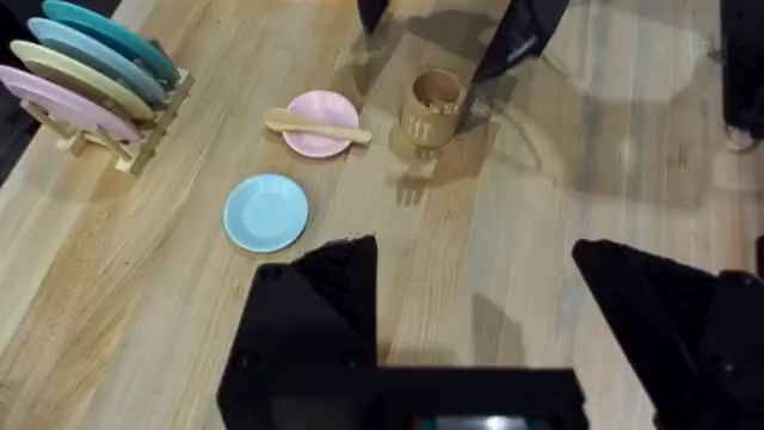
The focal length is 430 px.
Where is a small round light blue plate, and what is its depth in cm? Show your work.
Location: (266, 204)
Edge pixels: (223, 213), (307, 213)
Apparent size = 307 - 223 = 84 px
Physical size ≈ 7.8 cm
Distance from the camera = focal length · physical size / apparent size = 430 · 7.8 / 84 = 39.9 cm
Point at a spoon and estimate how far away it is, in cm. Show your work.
Location: (282, 120)
Edge pixels: (265, 118), (372, 134)
Apparent size = √((372 - 265)² + (134 - 118)²) = 108 px
Physical size ≈ 10.9 cm
Distance from the camera = focal length · physical size / apparent size = 430 · 10.9 / 108 = 43.4 cm
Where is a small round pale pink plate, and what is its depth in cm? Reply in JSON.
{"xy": [325, 106], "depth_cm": 45.7}
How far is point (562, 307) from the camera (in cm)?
39.3
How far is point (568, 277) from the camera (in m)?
0.403
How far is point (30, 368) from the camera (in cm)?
36.6
